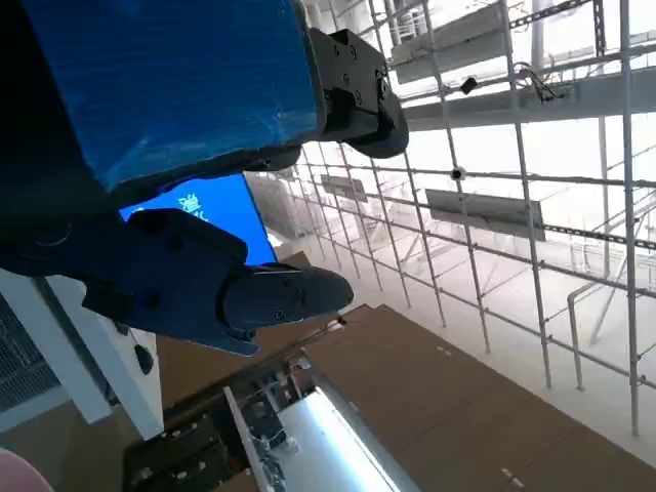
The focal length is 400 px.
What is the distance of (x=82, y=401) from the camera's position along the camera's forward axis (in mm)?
882

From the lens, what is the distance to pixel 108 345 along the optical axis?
0.872 m

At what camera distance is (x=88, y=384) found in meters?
0.881

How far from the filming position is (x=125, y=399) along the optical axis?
89.6cm

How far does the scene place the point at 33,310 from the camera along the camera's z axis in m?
0.826

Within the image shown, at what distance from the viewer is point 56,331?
2.776 ft

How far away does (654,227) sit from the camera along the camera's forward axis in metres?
2.109

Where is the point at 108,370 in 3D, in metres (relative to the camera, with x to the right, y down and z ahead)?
(-0.481, 0.268, 0.877)

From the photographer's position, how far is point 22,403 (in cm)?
94.9

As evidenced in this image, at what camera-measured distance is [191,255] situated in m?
0.092

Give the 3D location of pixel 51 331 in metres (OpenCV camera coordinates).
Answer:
(-0.582, 0.176, 0.842)
